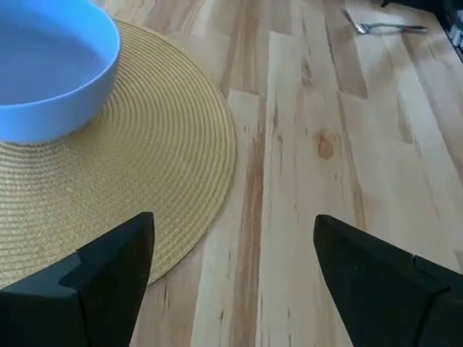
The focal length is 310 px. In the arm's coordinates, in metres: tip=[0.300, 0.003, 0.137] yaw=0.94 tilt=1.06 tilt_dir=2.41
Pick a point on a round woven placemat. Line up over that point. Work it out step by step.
Round woven placemat: at (8, 203)
Going straight down, the gripper lands at: (192, 331)
Gap right in the picture ≈ -0.148 m
Gap up in the picture ≈ 0.080 m
Picture right, in the arm's axes = (cos(yaw), sin(yaw)) = (cos(0.94), sin(0.94)) = (0.590, 0.808)
Picture up, in the arm's axes = (-sin(yaw), cos(yaw)) = (-0.808, 0.590)
Move = gap right * picture right + gap up * picture up = -0.148 * (0.590, 0.808) + 0.080 * (-0.808, 0.590) = (-0.152, -0.072) m
Target = tip + move = (0.300, 0.003) + (-0.152, -0.072) = (0.148, -0.069) m
Length of the move = sqrt((-0.152)^2 + (-0.072)^2) = 0.168 m
Lined up before the move (within 0.02 m)? 0.168 >= 0.02, so no
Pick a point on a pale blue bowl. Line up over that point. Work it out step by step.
Pale blue bowl: at (10, 61)
Going straight down, the gripper lands at: (192, 331)
Gap right in the picture ≈ -0.187 m
Gap up in the picture ≈ 0.210 m
Picture right, in the arm's axes = (cos(yaw), sin(yaw)) = (cos(0.94), sin(0.94)) = (0.590, 0.808)
Picture up, in the arm's axes = (-sin(yaw), cos(yaw)) = (-0.808, 0.590)
Move = gap right * picture right + gap up * picture up = -0.187 * (0.590, 0.808) + 0.210 * (-0.808, 0.590) = (-0.280, -0.027) m
Target = tip + move = (0.300, 0.003) + (-0.280, -0.027) = (0.020, -0.024) m
Length of the move = sqrt((-0.280)^2 + (-0.027)^2) = 0.281 m
Lined up before the move (within 0.02 m)? 0.281 >= 0.02, so no
